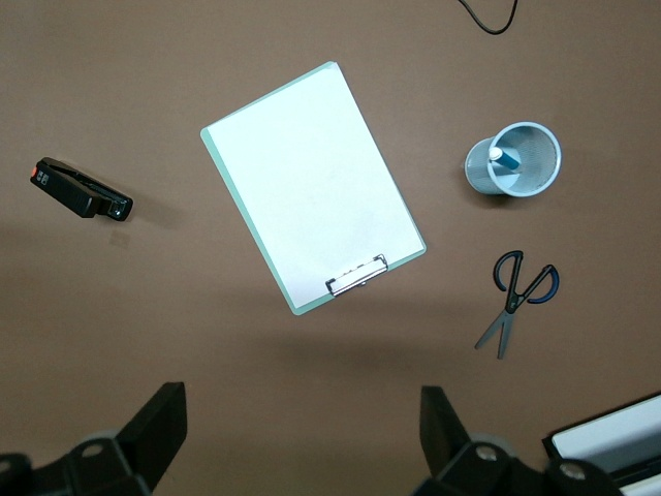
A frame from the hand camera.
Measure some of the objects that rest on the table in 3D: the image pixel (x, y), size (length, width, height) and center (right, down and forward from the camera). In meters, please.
black stapler: [83, 194], [0.124, 0.040, 0.088], [-0.351, -0.080, 0.555] m
mesh pen cup: [525, 158], [0.093, 0.089, 0.114], [0.233, -0.112, 0.519] m

